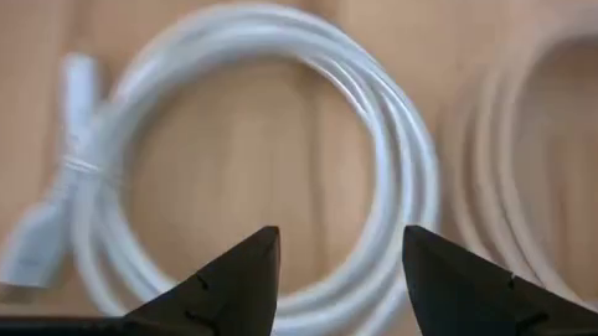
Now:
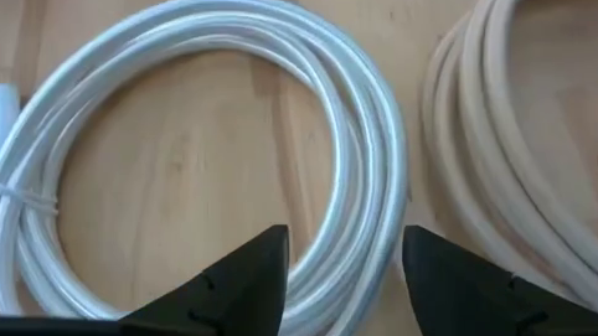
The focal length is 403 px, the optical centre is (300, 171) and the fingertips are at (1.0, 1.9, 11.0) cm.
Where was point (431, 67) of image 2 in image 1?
[452, 98]
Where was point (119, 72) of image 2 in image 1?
[186, 73]
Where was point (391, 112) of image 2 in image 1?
[424, 141]
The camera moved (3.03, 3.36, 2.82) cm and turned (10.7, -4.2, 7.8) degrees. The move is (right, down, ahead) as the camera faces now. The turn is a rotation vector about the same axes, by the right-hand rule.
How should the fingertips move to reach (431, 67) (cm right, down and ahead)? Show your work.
In image 1: (452, 98)
Lens distortion: small
Corrected for the turn = (452, 98) rotated by (-10.7, 4.2, -7.8) degrees = (477, 151)
Shift in y = 151 - 67 = 84 px
Pixels from centre = 151 - 171 = -20 px
Depth = (focal length * move down - pixels from centre * move ahead) / shift = (403 * 3.36 - (-20) * 2.82) / 84 = (1354.08 - (-56.4)) / 84 = 1410.48 / 84 = 16.8 cm
Right of the camera = (x - centre x) * depth / focal length = (431 - 300) * 16.8 / 403 = 5.5 cm
Down from the camera = (y - centre y) * depth / focal length = (67 - 171) * 16.8 / 403 = -4.3 cm
From the fingertips = (right, down, depth) - fingertips = (5.5, -4.3, 16.8) - (1.0, 1.9, 11.0) = (4.5, -6.2, 5.8) cm
Between the fingers? no
